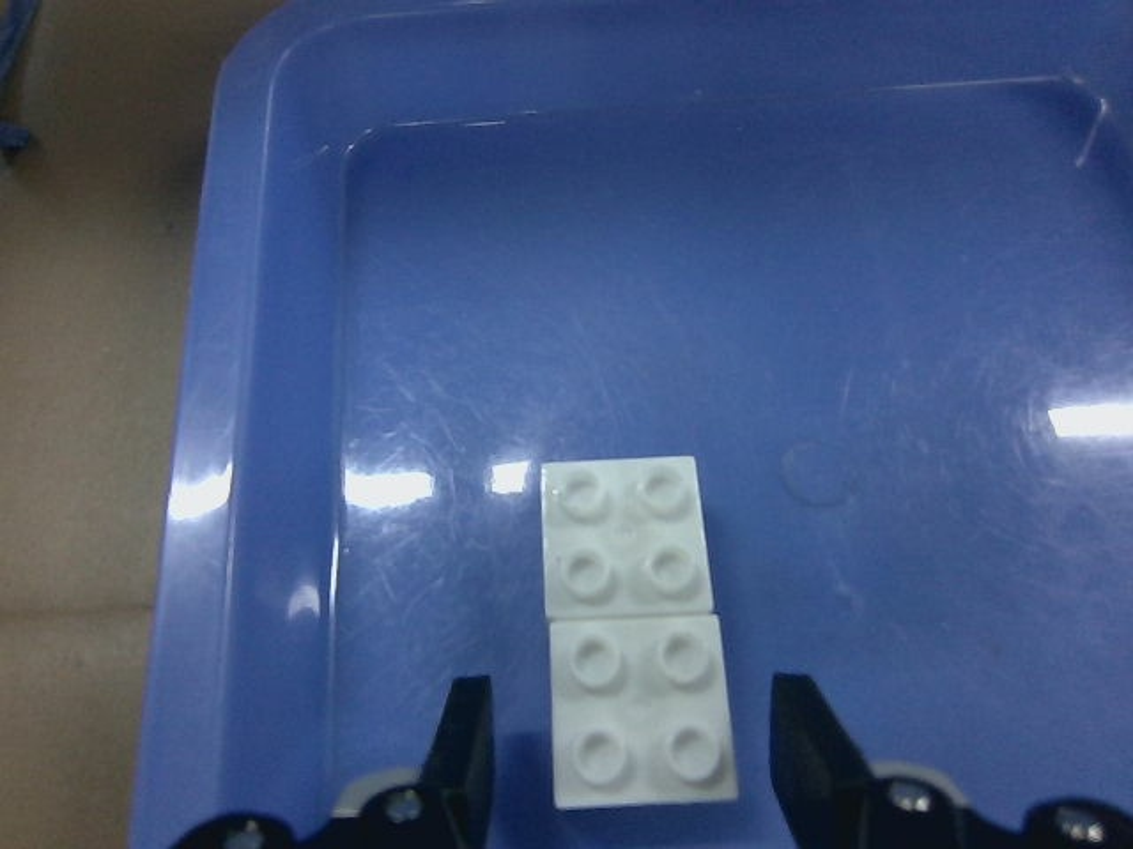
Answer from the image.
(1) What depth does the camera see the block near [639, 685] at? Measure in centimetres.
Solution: 15.3
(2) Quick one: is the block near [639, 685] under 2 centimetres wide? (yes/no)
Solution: No.
